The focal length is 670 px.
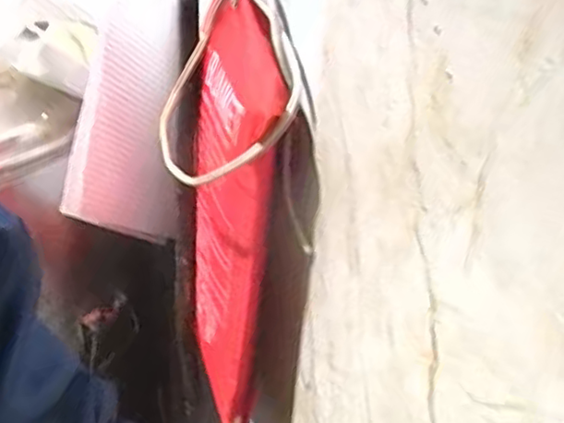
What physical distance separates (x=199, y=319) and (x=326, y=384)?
15.2 centimetres

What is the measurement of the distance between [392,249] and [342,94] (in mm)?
87

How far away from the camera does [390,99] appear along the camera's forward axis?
0.31 m

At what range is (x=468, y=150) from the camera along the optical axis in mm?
260

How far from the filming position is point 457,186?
10.71 inches

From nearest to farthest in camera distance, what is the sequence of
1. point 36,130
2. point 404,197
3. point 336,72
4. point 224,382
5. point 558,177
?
point 558,177 < point 404,197 < point 336,72 < point 224,382 < point 36,130

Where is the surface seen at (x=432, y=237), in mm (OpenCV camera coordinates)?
(63, 11, 297)

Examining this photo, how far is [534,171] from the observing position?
0.24 meters

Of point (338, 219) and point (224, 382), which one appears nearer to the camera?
point (338, 219)

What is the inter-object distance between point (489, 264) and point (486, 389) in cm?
5.2

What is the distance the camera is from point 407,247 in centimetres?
31.9

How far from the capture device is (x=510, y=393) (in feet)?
0.86

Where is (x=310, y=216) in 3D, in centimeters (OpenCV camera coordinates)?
(1.7, 0.3, 41.5)

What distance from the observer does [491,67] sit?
0.25m

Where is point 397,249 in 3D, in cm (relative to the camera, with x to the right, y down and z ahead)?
(5.4, 1.8, 32.8)

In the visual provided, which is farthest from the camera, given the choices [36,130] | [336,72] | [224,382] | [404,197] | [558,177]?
[36,130]

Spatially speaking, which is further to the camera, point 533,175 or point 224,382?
point 224,382

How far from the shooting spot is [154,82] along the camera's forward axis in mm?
802

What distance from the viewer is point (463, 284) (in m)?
0.28

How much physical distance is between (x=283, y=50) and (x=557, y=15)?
21.5 cm

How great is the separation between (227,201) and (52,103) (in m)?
0.23

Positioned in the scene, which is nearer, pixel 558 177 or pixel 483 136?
pixel 558 177

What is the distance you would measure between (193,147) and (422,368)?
26.5 cm
